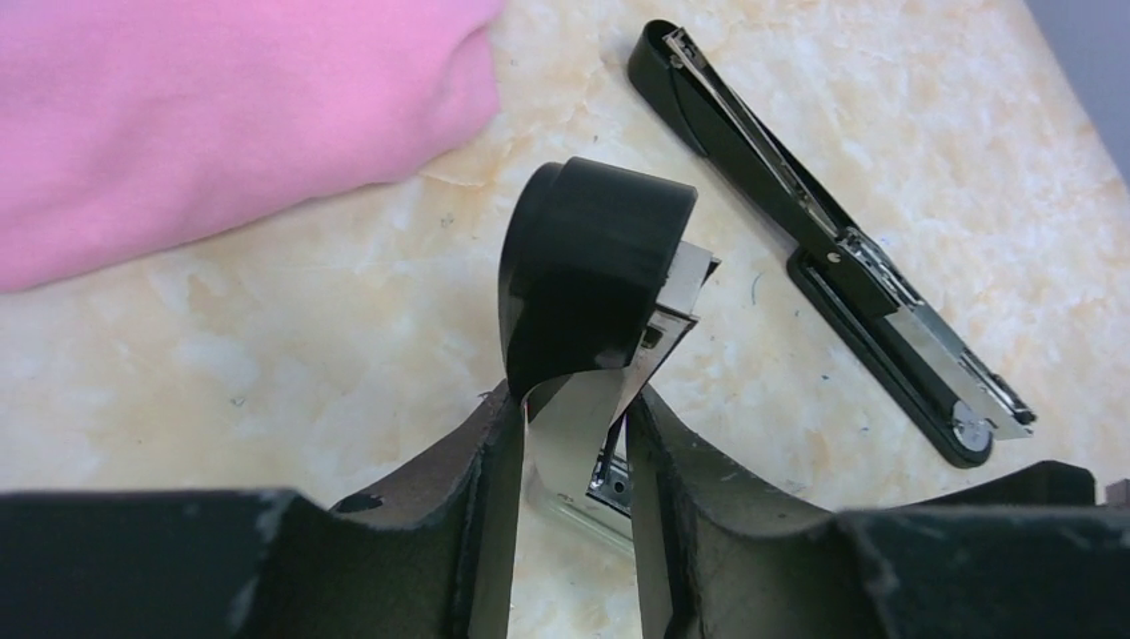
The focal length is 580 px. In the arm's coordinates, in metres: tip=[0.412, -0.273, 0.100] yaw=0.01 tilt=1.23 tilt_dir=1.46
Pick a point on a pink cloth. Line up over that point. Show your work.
Pink cloth: at (197, 112)
Spot straight below the gripper: (574, 394)
Gap right in the picture ≈ -0.111 m
Gap up in the picture ≈ 0.085 m
Picture right, in the arm's axes = (cos(yaw), sin(yaw)) = (cos(0.01), sin(0.01)) = (1.000, 0.010)
Picture up, in the arm's axes = (-sin(yaw), cos(yaw)) = (-0.010, 1.000)
Move = gap right × picture right + gap up × picture up = -0.111 × (1.000, 0.010) + 0.085 × (-0.010, 1.000) = (-0.112, 0.084) m
Goal = tip + move = (0.412, -0.273) + (-0.112, 0.084) = (0.300, -0.189) m
Distance to move = √((-0.112)² + 0.084²) = 0.140 m
Lined up to begin with (within 0.02 m)? 0.140 ≥ 0.02, so no
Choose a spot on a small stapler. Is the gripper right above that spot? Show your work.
Small stapler: at (966, 412)
Spot straight below the gripper: (574, 394)
Gap right in the picture ≈ 0.257 m
Gap up in the picture ≈ 0.026 m (measured in the arm's xy plane; from this camera angle, the point appears below the landing spot)
Picture right, in the arm's axes = (cos(yaw), sin(yaw)) = (cos(0.01), sin(0.01)) = (1.000, 0.010)
Picture up, in the arm's axes = (-sin(yaw), cos(yaw)) = (-0.010, 1.000)
Move = gap right × picture right + gap up × picture up = 0.257 × (1.000, 0.010) + 0.026 × (-0.010, 1.000) = (0.257, 0.029) m
Goal = tip + move = (0.412, -0.273) + (0.257, 0.029) = (0.669, -0.244) m
Distance to move = √(0.257² + 0.029²) = 0.259 m
Lined up (within 0.02 m)? 0.259 ≥ 0.02, so no
